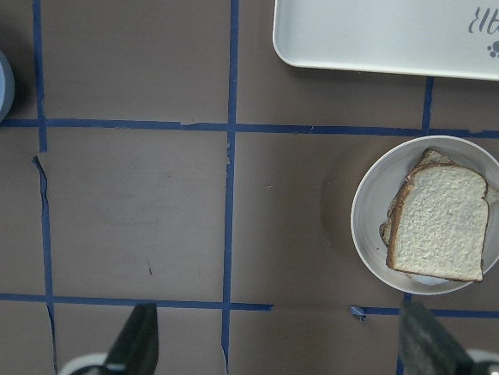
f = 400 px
If the end effector should aim straight at the plate at pixel column 381, row 182, what in-plane move is needed?
(1) 16 cm right, 0 cm up
(2) 16 cm left, 0 cm up

1

The plate at pixel column 381, row 182: how far in front of the fingers, along the direction the hand points?
(1) 34 cm
(2) 65 cm

1

